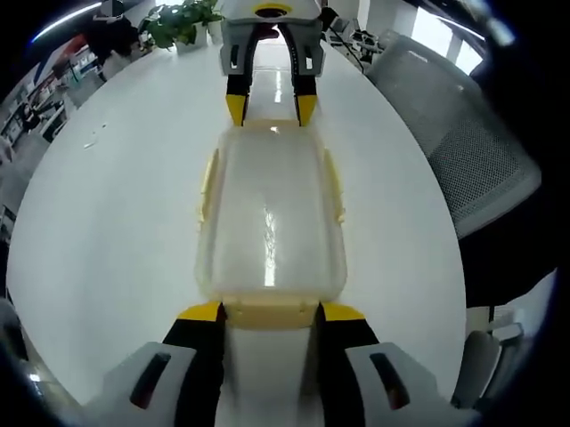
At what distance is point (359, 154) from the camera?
19.3 centimetres

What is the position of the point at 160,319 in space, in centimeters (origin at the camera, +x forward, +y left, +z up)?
(11.2, 9.5, -8.3)

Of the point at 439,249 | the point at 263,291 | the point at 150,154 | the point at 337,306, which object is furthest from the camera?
the point at 150,154

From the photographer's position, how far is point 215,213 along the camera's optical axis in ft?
0.470

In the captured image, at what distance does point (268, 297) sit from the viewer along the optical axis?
114 mm

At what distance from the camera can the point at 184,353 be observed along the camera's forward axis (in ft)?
0.170

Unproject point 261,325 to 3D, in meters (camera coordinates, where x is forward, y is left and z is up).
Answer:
(0.108, 0.012, -0.071)

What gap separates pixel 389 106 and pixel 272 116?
23.6 centimetres

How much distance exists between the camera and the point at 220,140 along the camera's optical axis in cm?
18.8

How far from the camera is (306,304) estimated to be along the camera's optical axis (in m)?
0.110

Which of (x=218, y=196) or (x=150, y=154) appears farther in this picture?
(x=150, y=154)

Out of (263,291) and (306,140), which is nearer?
(263,291)

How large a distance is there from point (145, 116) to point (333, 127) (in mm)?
316

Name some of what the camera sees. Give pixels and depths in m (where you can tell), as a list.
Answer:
- lidded container [271,213]: 0.144 m
- white table [108,222]

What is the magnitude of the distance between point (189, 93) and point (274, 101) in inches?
6.67

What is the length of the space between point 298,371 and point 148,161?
26.4cm

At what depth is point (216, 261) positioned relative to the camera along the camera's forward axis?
0.126 metres

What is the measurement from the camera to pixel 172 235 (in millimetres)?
145
